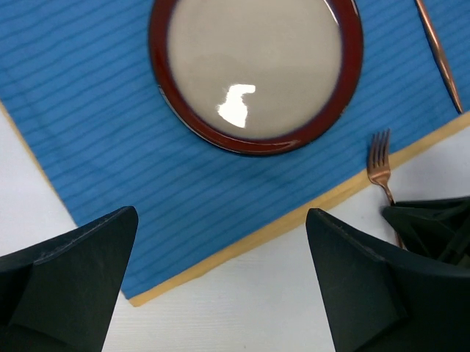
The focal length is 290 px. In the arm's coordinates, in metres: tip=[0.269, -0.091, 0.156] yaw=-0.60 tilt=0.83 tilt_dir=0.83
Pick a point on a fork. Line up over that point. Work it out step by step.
Fork: pixel (379, 172)
Going straight down, the gripper lands at: (204, 189)
Gap right in the image ≈ 0.186 m
Gap up in the image ≈ 0.017 m
Image right, in the arm's axes = (cos(yaw), sin(yaw)) = (cos(-0.60), sin(-0.60)) = (0.825, -0.565)
Image up, in the arm's axes = (-sin(yaw), cos(yaw)) = (0.565, 0.825)
Move = gap right * image right + gap up * image up = 0.186 * (0.825, -0.565) + 0.017 * (0.565, 0.825) = (0.163, -0.091) m
Goal = tip + move = (0.269, -0.091) + (0.163, -0.091) = (0.432, -0.182) m
Distance to move = sqrt(0.163^2 + (-0.091)^2) = 0.187 m
Lined up already (within 0.02 m)? 0.187 >= 0.02, so no
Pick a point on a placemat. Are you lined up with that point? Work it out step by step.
Placemat: pixel (82, 99)
Going straight down, the gripper lands at: (204, 189)
Gap right in the image ≈ -0.112 m
Gap up in the image ≈ 0.084 m
Image right, in the arm's axes = (cos(yaw), sin(yaw)) = (cos(-0.60), sin(-0.60)) = (0.825, -0.565)
Image up, in the arm's axes = (-sin(yaw), cos(yaw)) = (0.565, 0.825)
Move = gap right * image right + gap up * image up = -0.112 * (0.825, -0.565) + 0.084 * (0.565, 0.825) = (-0.045, 0.133) m
Goal = tip + move = (0.269, -0.091) + (-0.045, 0.133) = (0.224, 0.042) m
Distance to move = sqrt((-0.045)^2 + 0.133^2) = 0.140 m
Lined up (within 0.02 m)? 0.140 >= 0.02, so no
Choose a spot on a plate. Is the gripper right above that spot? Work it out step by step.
Plate: pixel (258, 75)
Going straight down, the gripper lands at: (204, 189)
Gap right in the image ≈ 0.053 m
Gap up in the image ≈ 0.112 m
Image right, in the arm's axes = (cos(yaw), sin(yaw)) = (cos(-0.60), sin(-0.60)) = (0.825, -0.565)
Image up, in the arm's axes = (-sin(yaw), cos(yaw)) = (0.565, 0.825)
Move = gap right * image right + gap up * image up = 0.053 * (0.825, -0.565) + 0.112 * (0.565, 0.825) = (0.107, 0.062) m
Goal = tip + move = (0.269, -0.091) + (0.107, 0.062) = (0.376, -0.029) m
Distance to move = sqrt(0.107^2 + 0.062^2) = 0.124 m
Lined up (within 0.02 m)? 0.124 >= 0.02, so no
